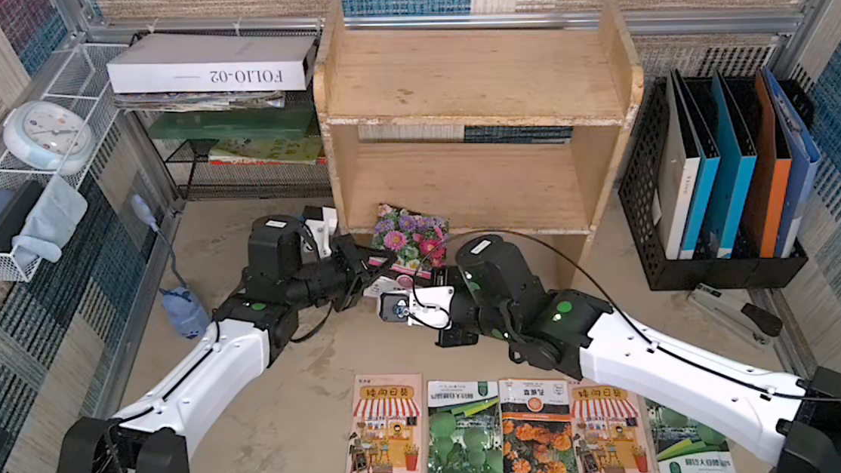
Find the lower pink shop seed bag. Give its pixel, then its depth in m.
(385, 437), 0.893 m
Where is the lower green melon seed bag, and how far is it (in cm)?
(466, 453), 87.4 cm
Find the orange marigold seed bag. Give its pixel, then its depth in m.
(538, 449), 0.877 m
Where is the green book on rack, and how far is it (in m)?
(238, 132), 0.953 m
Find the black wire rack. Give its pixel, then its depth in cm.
(266, 142), 103.9 cm
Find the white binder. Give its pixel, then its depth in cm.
(679, 177), 86.6 cm
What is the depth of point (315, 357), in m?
0.988
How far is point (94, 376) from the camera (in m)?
0.977
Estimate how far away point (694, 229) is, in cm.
95.7
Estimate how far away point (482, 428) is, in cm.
89.8
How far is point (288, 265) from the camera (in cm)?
68.6
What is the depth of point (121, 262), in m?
1.080
